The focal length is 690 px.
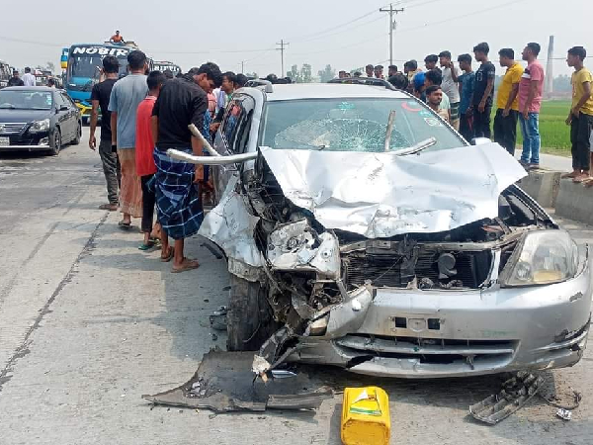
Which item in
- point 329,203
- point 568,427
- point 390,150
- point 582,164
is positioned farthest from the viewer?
point 582,164

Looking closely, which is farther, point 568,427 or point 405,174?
point 405,174

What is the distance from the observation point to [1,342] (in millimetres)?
4500

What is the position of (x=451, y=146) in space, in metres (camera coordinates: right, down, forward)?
(1.19, -0.58, 5.33)

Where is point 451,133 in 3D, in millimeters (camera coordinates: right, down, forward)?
(1241, -710, 5552)

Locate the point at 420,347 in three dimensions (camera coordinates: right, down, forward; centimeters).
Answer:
(65, 65, 361)

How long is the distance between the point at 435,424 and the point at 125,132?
5113 millimetres

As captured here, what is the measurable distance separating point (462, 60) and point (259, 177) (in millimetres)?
7602

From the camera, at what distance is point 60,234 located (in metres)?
7.71

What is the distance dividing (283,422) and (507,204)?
211 centimetres

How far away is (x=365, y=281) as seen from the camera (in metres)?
3.79

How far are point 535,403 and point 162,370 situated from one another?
2.12 m

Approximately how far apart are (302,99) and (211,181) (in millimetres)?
2063

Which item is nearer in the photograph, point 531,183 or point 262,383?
point 262,383

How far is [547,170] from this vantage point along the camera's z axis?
989 centimetres

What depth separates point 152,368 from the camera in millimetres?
4121

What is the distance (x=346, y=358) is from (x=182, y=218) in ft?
9.49

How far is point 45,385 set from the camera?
3.86m

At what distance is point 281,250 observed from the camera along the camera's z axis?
372 centimetres

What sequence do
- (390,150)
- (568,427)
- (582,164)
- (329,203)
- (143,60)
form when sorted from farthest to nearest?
(582,164), (143,60), (390,150), (329,203), (568,427)

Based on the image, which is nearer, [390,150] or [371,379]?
[371,379]

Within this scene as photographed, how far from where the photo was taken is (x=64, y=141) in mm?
16150

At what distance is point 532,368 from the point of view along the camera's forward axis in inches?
145
